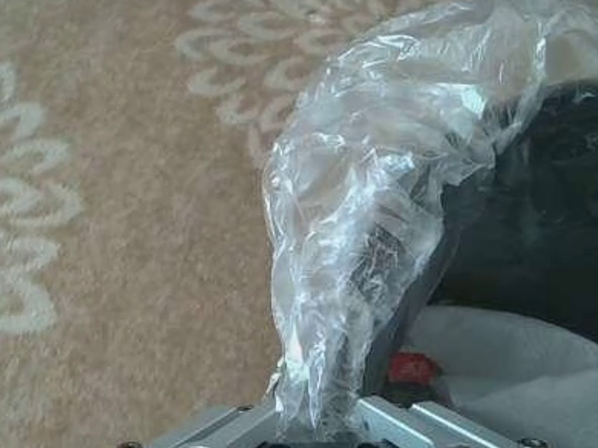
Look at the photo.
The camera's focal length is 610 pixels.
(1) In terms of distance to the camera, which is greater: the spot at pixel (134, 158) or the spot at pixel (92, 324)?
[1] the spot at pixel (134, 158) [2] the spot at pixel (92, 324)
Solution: 1
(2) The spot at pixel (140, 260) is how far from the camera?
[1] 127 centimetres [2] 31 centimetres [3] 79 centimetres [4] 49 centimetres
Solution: 4
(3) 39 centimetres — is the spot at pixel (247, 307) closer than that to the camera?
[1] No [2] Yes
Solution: 1
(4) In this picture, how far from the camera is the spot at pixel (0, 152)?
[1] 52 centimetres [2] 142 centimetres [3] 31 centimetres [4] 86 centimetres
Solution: 1
